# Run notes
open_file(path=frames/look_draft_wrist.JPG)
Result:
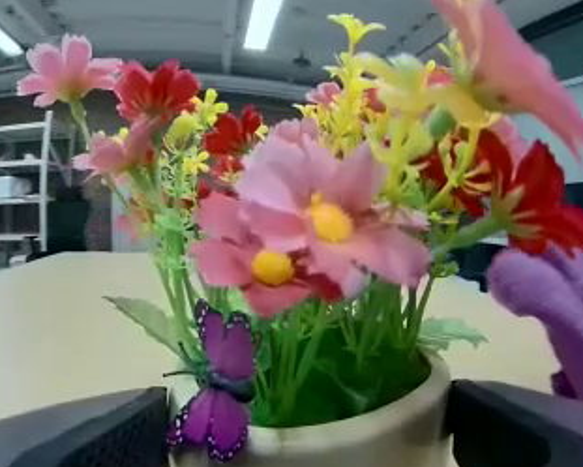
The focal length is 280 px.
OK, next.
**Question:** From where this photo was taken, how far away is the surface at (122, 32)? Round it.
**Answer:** That's 271 cm.

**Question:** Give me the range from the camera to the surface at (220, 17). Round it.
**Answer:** It's roughly 261 cm from the lens.

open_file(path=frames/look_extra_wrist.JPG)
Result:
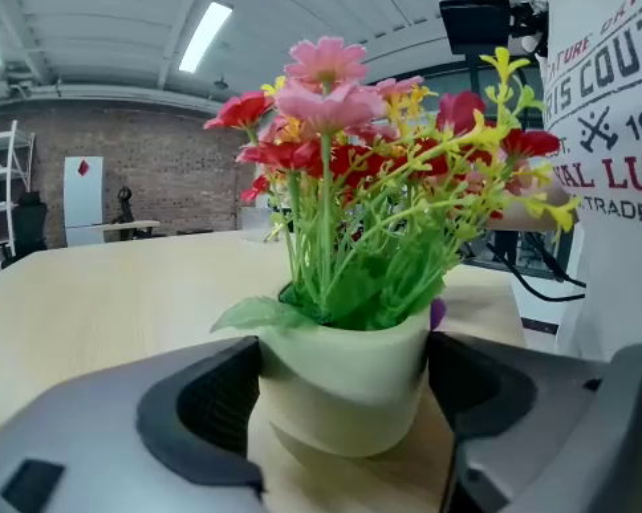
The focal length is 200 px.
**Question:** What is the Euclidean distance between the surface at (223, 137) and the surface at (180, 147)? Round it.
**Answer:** They're about 83 cm apart.

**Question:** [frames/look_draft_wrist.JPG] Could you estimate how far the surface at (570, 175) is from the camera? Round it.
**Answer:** About 153 cm from the camera.

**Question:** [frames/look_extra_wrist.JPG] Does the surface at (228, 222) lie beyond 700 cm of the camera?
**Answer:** No

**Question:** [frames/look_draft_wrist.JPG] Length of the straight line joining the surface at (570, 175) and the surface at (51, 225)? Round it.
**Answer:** It comes to 483 cm.

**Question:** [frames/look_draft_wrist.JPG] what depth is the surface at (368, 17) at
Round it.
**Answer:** It's roughly 247 cm from the lens.

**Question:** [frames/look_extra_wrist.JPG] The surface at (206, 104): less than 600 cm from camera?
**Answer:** Yes

